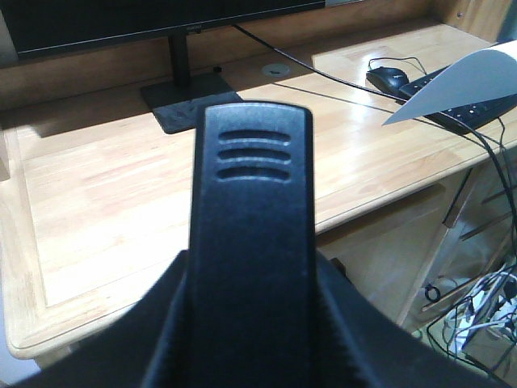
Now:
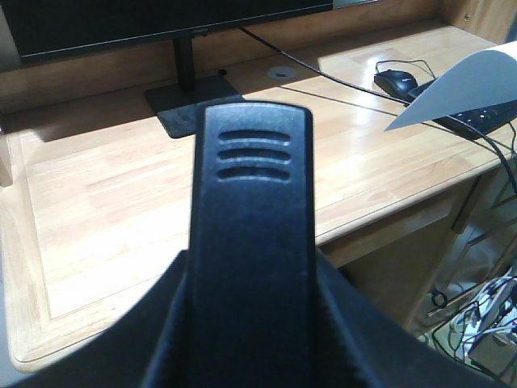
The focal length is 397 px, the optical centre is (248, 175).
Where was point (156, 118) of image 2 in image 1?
[151, 114]
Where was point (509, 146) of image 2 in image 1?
[497, 141]
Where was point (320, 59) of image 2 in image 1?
[314, 57]
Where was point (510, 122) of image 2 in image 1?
[499, 117]
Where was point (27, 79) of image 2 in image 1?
[24, 76]
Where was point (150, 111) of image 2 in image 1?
[146, 108]
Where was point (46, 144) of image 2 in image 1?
[43, 139]
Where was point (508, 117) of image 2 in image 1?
[497, 113]
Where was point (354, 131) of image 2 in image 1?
[345, 126]
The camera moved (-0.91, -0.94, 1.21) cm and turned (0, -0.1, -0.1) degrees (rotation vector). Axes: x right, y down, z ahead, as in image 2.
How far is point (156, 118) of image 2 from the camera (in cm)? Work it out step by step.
In image 1: (151, 114)
Lens distortion: small
Corrected for the turn = (151, 114) rotated by (0, 0.1, 0.1) degrees = (152, 114)
Parallax in x = 152 - 156 = -4 px, too small to triangulate
Depth ≈ 73.1 cm
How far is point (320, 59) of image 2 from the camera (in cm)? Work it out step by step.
In image 1: (314, 57)
Lens distortion: small
Corrected for the turn = (314, 57) rotated by (0, 0.1, 0.1) degrees = (315, 57)
Parallax in x = 315 - 320 = -5 px, too small to triangulate
Depth ≈ 92.9 cm
